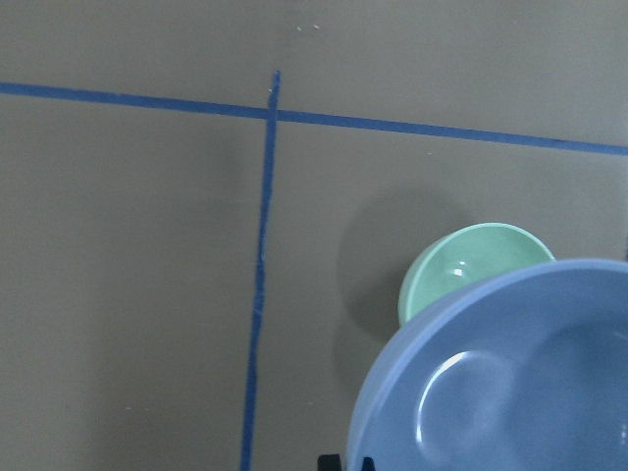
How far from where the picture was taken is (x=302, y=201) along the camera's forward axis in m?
0.42

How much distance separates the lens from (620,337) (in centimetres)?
19.6

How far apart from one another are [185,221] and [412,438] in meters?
0.27

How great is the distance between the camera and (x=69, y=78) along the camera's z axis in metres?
0.38

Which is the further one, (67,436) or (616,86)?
(616,86)

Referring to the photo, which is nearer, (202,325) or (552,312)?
(552,312)

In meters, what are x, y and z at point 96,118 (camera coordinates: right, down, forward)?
(-0.183, -0.100, 0.383)

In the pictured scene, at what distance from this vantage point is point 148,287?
0.39 m

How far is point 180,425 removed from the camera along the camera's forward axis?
0.40m

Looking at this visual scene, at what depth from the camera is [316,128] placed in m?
0.42

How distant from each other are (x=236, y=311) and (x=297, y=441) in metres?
0.13

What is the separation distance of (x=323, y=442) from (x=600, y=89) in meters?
0.46

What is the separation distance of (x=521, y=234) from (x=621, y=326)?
8.15 inches

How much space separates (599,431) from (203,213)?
1.044 ft

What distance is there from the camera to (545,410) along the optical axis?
0.21 metres

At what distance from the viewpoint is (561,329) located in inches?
7.93

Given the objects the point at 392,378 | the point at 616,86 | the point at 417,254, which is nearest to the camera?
the point at 392,378

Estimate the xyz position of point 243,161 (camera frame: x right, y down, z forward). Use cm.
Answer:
(-6.3, -6.8, 40.6)

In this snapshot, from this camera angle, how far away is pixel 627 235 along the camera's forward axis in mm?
487

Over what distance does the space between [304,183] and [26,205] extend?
233mm

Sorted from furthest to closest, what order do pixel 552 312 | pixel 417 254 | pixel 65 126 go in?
pixel 417 254
pixel 65 126
pixel 552 312

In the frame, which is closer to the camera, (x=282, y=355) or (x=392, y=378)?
(x=392, y=378)

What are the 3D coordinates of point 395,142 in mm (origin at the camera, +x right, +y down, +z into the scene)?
(78, -90, 433)
